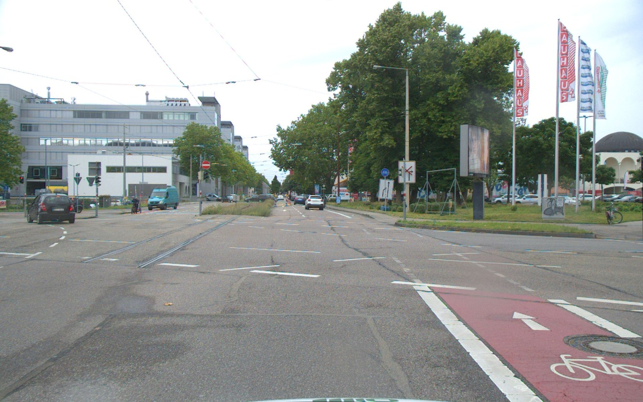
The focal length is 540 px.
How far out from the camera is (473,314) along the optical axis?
716 centimetres

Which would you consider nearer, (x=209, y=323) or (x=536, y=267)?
(x=209, y=323)

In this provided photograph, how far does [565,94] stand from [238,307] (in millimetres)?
32055

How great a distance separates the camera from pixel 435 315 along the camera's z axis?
278 inches

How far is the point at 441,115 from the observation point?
5621 centimetres

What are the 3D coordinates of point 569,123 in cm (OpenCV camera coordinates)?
(2343, -684, 5216)

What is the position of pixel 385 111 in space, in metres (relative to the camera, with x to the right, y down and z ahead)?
(6.51, -9.14, 59.83)

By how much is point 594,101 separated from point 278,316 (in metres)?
41.2

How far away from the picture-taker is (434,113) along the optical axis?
184 feet

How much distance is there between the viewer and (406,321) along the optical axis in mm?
6732

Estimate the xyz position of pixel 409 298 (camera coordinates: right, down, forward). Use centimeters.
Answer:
(126, 146, 822)

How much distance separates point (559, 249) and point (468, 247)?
101 inches

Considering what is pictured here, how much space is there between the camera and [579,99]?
125ft

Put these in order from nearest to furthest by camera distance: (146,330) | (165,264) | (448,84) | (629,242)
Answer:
(146,330), (165,264), (629,242), (448,84)

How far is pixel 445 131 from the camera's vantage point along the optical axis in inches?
2190

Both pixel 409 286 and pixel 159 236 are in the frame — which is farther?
pixel 159 236

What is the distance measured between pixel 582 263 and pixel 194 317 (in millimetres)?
9454

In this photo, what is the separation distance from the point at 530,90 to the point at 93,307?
37.8m

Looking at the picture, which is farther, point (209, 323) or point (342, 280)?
point (342, 280)

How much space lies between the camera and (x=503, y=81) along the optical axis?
53.6 m

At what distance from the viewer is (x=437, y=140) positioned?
60398 mm

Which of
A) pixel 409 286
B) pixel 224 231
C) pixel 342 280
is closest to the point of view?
pixel 409 286

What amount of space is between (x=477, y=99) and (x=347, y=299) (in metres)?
50.2
